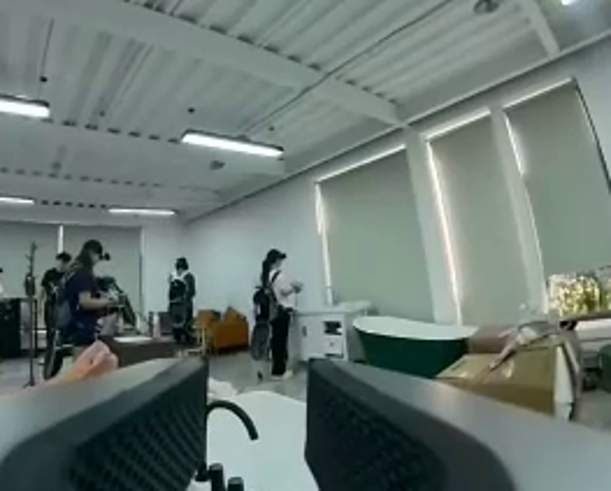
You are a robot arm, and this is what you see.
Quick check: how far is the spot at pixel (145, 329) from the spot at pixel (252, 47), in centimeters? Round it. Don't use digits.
two hundred seventy-seven centimetres

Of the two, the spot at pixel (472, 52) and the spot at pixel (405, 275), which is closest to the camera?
the spot at pixel (472, 52)

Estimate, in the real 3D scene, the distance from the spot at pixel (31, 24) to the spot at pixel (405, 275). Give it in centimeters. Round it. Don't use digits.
four hundred twenty-four centimetres

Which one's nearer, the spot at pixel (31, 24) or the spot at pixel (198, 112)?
the spot at pixel (31, 24)

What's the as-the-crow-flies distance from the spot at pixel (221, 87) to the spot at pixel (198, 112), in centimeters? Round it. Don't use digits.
fifty-three centimetres

